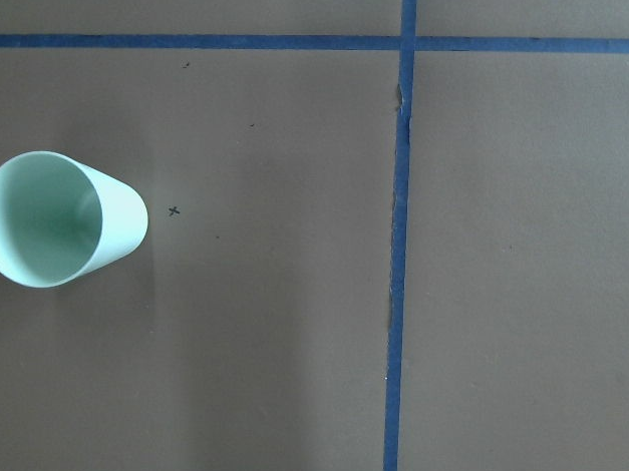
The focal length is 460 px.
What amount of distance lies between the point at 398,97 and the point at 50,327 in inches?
12.07

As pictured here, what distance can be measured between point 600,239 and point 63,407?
0.409m

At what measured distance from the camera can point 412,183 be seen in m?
0.328

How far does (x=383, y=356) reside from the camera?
1.095 ft

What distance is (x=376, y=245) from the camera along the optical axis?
33.1 cm

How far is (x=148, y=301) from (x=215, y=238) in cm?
6.8

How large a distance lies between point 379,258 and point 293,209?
0.233 ft

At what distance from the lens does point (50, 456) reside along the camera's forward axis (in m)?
0.352

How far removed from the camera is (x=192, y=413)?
34.4 centimetres

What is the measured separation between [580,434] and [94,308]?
14.29 inches

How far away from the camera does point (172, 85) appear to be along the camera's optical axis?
1.104 ft

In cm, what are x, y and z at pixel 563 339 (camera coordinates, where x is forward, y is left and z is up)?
(32.5, -17.5, -7.3)

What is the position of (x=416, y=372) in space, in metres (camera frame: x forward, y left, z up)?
(0.333, -0.073, -0.098)

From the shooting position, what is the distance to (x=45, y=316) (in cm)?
34.8

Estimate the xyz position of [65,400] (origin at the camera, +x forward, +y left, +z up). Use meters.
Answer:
(0.349, 0.187, -0.124)

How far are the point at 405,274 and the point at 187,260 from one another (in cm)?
15.9

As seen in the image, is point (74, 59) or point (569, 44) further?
point (74, 59)

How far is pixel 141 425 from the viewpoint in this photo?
0.346m

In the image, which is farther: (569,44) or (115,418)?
(115,418)

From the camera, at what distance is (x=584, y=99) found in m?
0.319
